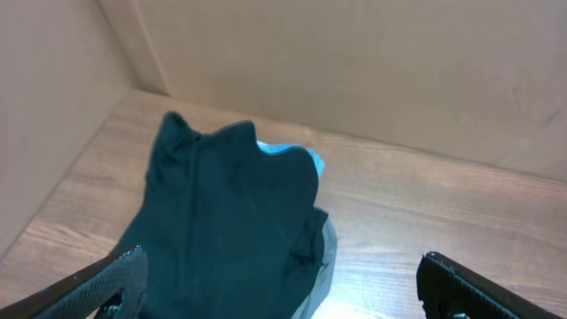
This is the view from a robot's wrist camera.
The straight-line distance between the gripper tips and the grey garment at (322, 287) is 388 millimeters.
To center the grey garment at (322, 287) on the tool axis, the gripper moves 58 millimeters right and 299 millimeters down.
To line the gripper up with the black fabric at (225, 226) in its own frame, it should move 72 millimeters left and 155 millimeters down.
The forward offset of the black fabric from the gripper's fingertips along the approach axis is 210 millimeters.
